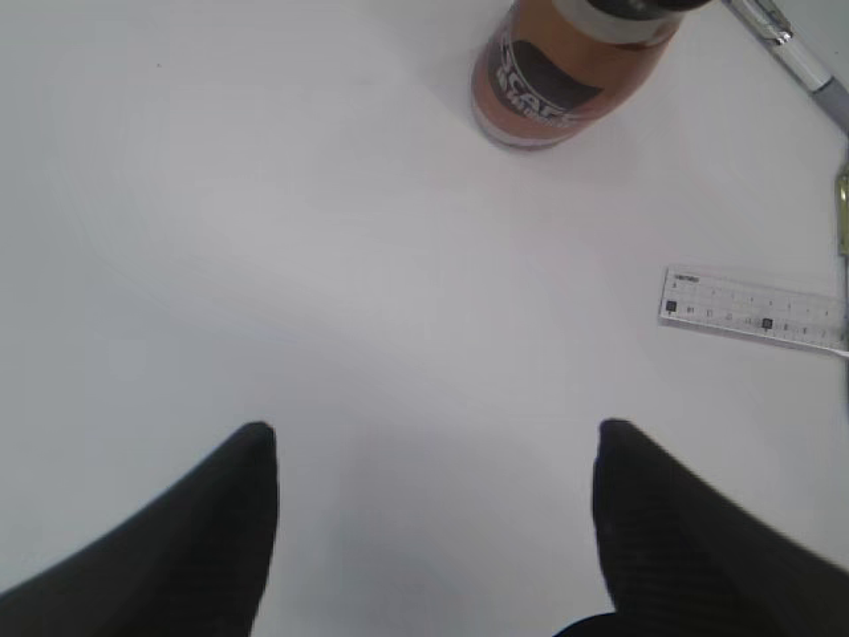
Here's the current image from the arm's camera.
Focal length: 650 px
What distance lies between the bottle near (561, 63) and the tips of the gripper? I need it in cm. Tell me briefly. Something like 15.7 cm.
From the jaws, how far left or right is the ruler near (699, 301)? I need it in cm. Tell me briefly. It comes to 13.4 cm right.
Need depth of the ruler near (699, 301) from the camera. I need it in cm. Tell me briefly. Depth: 32.9 cm.
